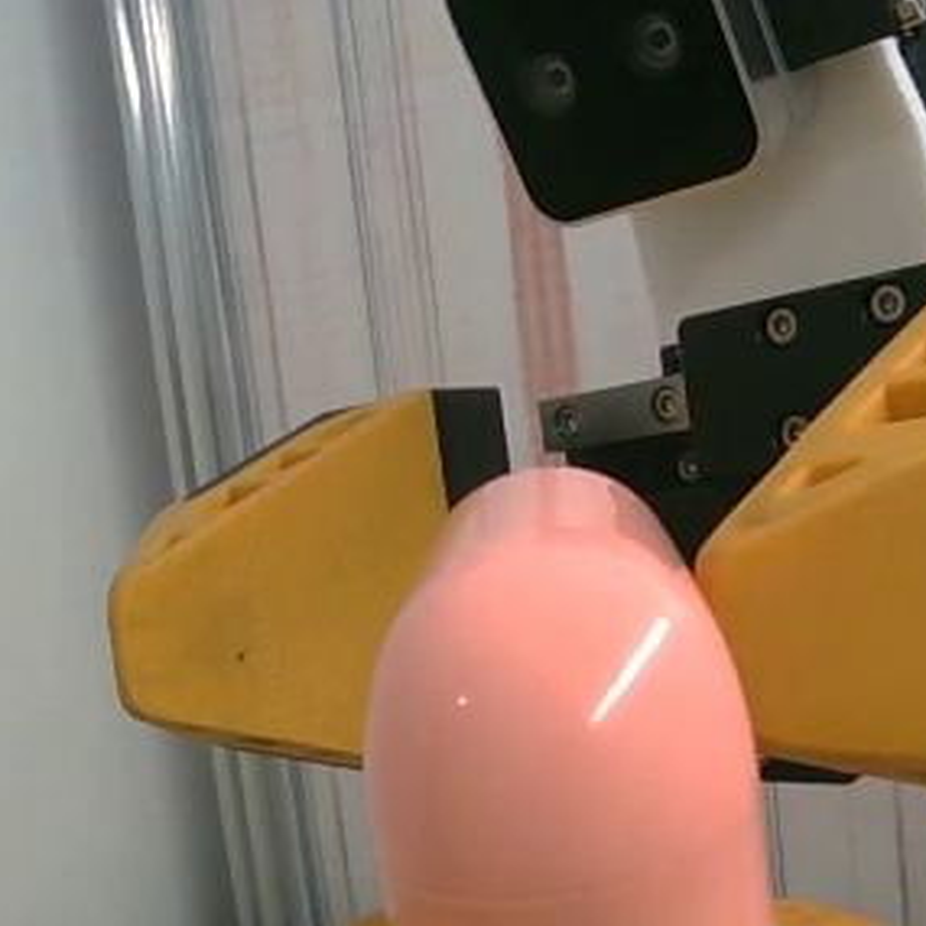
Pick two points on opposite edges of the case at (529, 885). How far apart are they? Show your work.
True span ≈ 2.0 cm
Edges: (388, 904), (765, 855)
Span in the image = √((765 − 388)² + (904 − 855)²) = 380 px
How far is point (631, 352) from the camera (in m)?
0.773
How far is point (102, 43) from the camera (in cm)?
87.6
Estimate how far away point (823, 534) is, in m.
0.093
